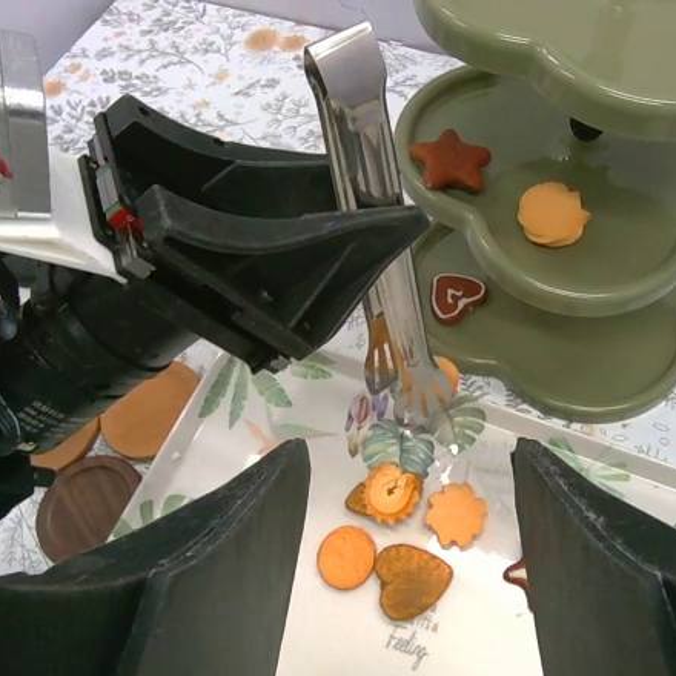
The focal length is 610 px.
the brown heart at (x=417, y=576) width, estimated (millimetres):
48
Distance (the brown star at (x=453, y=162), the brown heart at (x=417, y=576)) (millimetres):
271
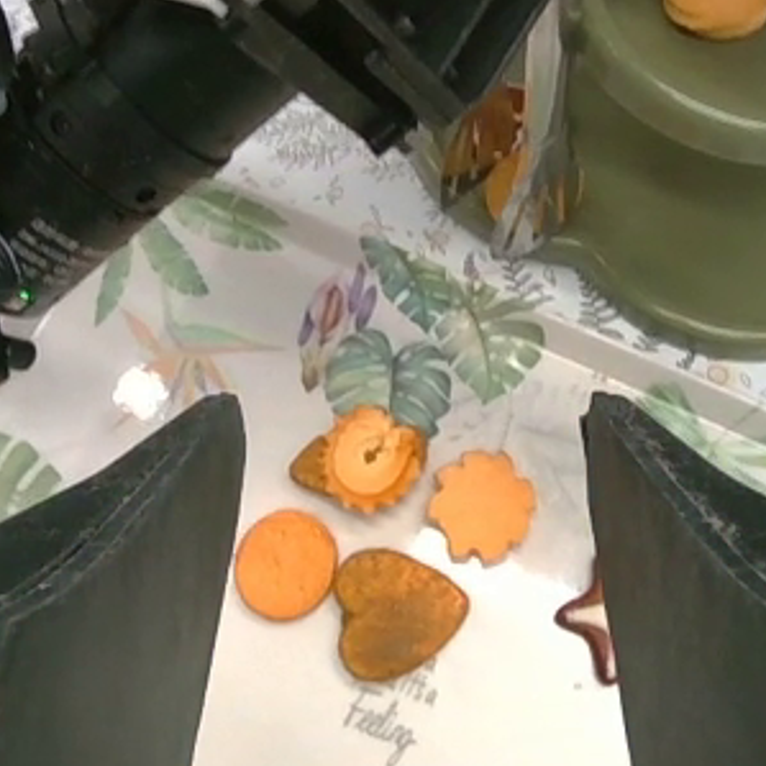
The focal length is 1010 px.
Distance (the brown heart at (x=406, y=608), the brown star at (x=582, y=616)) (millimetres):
69
